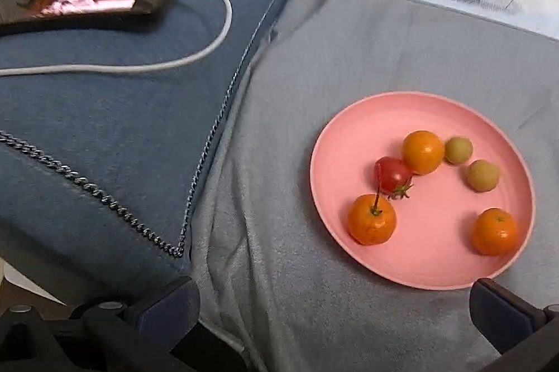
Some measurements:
> Find the true width of the red tomato located at (x=393, y=177). Report lengths in inches.
1.3
> Along the viewing direction, how far away is the tan fruit located at (x=483, y=174), in inches?
14.1
